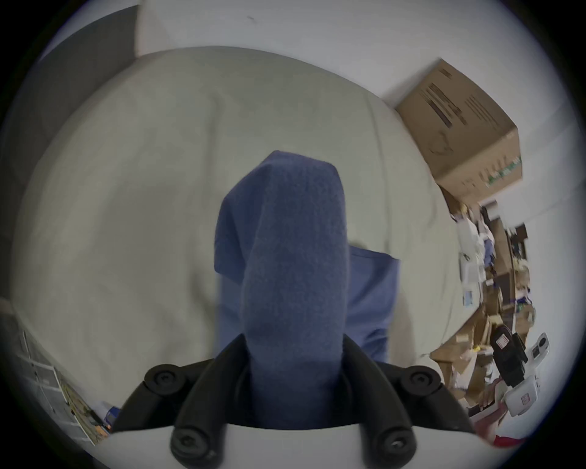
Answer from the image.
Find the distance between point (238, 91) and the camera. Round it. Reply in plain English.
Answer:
The camera sees point (238, 91) at a depth of 31 cm.
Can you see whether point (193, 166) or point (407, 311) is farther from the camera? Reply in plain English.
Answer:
Comparing point (193, 166) with point (407, 311), the object at greater depth is point (407, 311).
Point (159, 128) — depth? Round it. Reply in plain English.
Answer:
Judging by eye, point (159, 128) is 22 cm from the camera.
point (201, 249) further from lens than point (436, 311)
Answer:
no
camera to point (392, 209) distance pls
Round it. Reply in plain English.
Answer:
The range from the camera to point (392, 209) is 35 cm.
